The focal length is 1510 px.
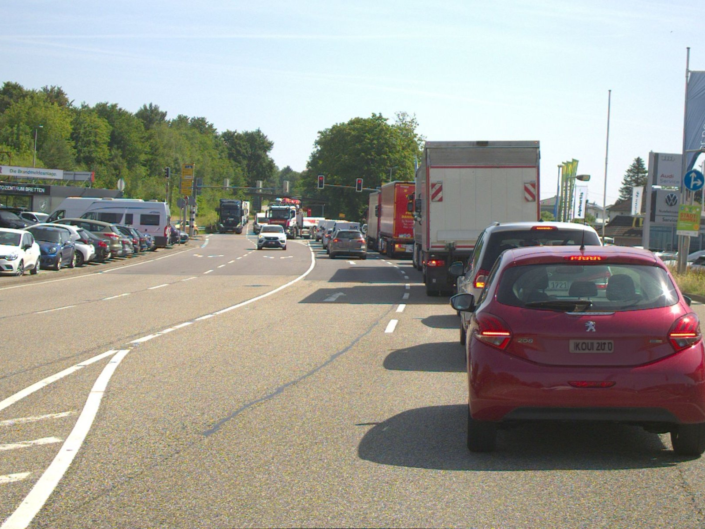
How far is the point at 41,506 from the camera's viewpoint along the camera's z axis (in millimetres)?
8589

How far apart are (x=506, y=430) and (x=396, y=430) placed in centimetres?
189

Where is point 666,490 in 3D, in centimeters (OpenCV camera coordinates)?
(195, 139, 939)

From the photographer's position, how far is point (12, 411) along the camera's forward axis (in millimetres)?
13037

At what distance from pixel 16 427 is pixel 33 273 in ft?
113

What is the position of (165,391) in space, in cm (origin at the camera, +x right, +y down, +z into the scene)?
(-183, 124, 1483)

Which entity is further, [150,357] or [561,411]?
[150,357]

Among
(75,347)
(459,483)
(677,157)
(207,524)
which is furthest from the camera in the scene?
(677,157)

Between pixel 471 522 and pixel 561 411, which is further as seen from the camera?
pixel 561 411

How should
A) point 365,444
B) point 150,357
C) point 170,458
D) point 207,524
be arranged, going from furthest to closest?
1. point 150,357
2. point 365,444
3. point 170,458
4. point 207,524

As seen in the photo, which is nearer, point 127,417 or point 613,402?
point 613,402

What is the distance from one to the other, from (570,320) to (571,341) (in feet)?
0.59

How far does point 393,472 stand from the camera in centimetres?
996

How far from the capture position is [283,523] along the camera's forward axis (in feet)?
26.6

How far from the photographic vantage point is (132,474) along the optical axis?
9.82m

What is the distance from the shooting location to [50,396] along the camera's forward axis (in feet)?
46.6

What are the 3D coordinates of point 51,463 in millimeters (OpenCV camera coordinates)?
(-2018, 1329, 10112)

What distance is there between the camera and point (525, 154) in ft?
113

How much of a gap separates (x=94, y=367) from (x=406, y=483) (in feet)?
27.2

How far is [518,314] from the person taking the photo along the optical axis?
10395 millimetres

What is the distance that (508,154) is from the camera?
34385 mm

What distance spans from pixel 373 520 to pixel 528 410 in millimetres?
2145

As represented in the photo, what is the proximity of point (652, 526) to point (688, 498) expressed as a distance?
0.93 metres
